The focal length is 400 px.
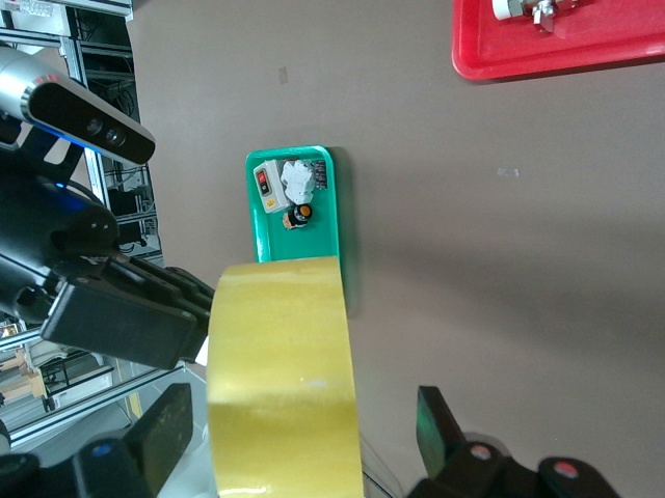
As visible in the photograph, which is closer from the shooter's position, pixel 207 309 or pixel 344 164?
pixel 207 309

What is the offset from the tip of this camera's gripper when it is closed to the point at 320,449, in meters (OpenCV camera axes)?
(0.005, 0.015, -0.014)

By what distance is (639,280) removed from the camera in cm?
46.5

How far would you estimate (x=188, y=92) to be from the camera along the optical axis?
3.430ft

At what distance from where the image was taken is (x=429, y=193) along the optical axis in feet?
2.060

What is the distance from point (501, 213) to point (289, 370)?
1.593 feet

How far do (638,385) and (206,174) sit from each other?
996mm

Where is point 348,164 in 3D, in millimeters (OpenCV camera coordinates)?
(24, -156, 727)

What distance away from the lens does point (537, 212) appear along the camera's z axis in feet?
1.722

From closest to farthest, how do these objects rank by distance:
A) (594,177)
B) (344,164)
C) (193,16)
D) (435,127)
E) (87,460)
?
(87,460) < (594,177) < (435,127) < (344,164) < (193,16)

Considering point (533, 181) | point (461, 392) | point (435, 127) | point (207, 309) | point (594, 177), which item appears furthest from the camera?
point (461, 392)

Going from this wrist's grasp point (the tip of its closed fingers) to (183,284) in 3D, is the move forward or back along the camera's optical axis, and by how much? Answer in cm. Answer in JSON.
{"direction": "forward", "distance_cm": 7.0}

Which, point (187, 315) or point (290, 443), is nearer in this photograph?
point (290, 443)

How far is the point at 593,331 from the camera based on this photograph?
1.669 ft

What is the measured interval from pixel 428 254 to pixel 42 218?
542mm

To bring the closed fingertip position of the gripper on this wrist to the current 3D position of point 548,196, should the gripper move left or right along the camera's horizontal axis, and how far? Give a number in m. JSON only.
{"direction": "right", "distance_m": 0.284}

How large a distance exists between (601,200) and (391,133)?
31.6cm

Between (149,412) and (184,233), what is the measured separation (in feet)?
3.893

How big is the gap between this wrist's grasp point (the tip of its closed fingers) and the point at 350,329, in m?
0.665

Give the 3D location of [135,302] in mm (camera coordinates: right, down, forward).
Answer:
(-98, 25, 195)

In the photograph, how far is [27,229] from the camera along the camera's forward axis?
0.655 ft

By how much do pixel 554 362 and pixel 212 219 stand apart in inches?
34.46

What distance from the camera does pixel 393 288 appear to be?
2.359ft

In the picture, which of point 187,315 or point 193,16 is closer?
point 187,315

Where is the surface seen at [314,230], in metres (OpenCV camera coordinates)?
(-0.042, -0.040, 0.807)

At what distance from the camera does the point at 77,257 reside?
0.688 feet

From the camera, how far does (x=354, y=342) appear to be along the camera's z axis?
818mm
